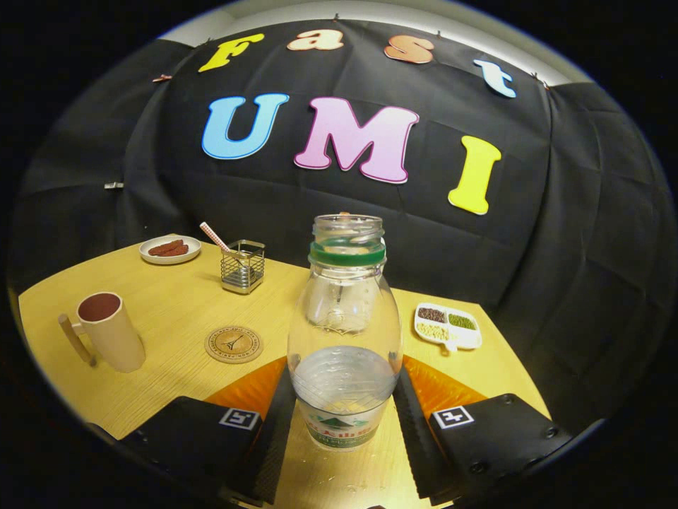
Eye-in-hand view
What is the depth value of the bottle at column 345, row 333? 9.3 centimetres
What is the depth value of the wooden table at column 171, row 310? 32.8 centimetres
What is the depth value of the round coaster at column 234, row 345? 28.4 centimetres
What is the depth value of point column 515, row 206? 61.5 centimetres
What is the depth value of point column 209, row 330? 30.5 centimetres
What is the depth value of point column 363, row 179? 65.2 centimetres
